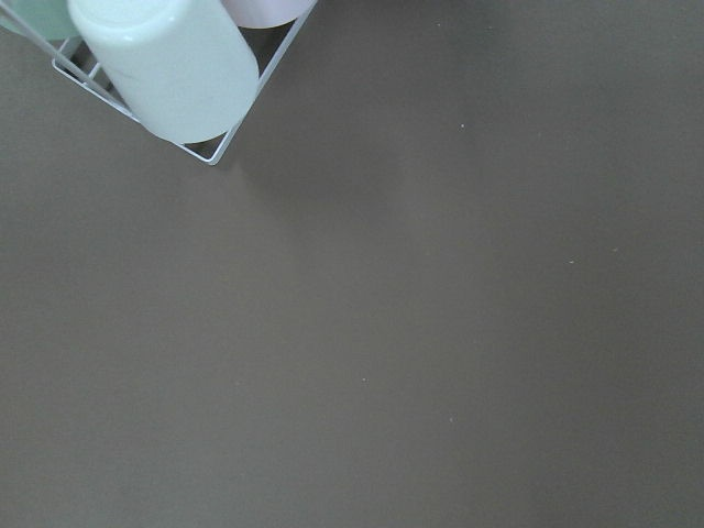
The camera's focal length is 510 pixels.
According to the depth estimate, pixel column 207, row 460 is 0.377 m from the camera.
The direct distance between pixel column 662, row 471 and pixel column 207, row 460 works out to 0.350 m.
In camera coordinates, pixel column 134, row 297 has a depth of 0.373 m.
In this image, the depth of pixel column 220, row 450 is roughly 0.378 m.
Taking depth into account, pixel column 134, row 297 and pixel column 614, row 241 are 0.362 m apart.
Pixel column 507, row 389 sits 0.389 m from the camera.
